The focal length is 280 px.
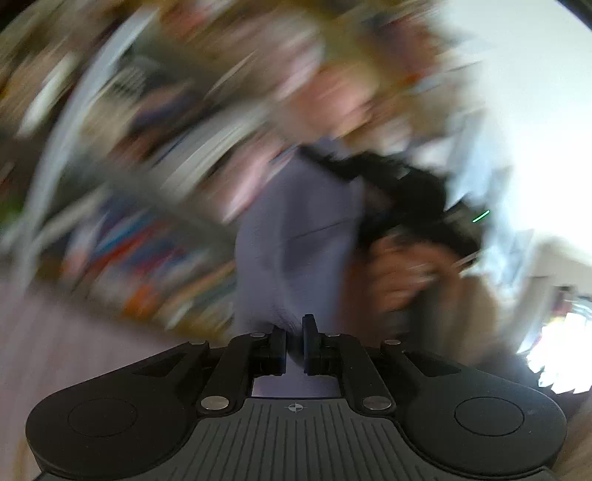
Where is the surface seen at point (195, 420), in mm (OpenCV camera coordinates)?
(-24, 39, 54)

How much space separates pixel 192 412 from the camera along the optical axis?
0.056 metres

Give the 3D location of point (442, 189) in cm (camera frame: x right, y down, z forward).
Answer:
(13.2, -5.9, 22.2)

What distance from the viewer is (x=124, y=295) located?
51.9 cm

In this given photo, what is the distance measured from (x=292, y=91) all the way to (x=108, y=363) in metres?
0.642

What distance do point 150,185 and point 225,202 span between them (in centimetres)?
18.9

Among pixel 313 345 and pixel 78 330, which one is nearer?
pixel 313 345

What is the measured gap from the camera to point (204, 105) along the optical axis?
513 mm

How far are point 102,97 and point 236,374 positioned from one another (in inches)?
23.52

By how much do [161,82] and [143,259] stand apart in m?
0.400

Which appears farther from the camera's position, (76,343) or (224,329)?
(224,329)

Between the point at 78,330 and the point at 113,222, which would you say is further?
the point at 113,222

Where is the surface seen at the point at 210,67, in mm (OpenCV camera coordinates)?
(-181, -392, 459)

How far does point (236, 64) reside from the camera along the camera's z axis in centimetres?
47.1

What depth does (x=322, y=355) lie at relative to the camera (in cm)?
9.4

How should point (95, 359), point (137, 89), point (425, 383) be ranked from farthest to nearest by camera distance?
point (137, 89) → point (95, 359) → point (425, 383)

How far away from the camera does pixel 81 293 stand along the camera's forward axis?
472 millimetres

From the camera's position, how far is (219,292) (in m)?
0.684

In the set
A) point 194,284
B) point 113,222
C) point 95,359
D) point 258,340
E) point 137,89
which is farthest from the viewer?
point 194,284

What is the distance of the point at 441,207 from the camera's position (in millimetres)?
224

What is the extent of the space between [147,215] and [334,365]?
0.594 meters

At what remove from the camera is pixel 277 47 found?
0.480 meters

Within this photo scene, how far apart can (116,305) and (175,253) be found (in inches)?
7.46
